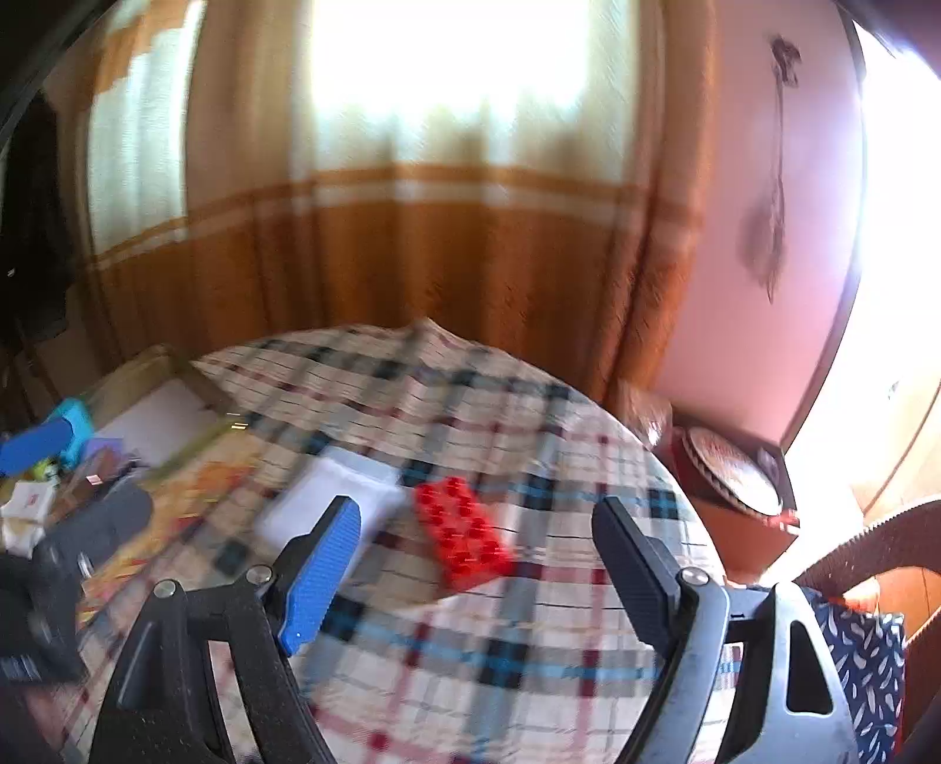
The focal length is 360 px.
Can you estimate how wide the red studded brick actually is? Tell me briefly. Approximately 3.6 cm.
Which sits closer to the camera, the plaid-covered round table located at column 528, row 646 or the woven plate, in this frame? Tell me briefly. The plaid-covered round table is nearer.
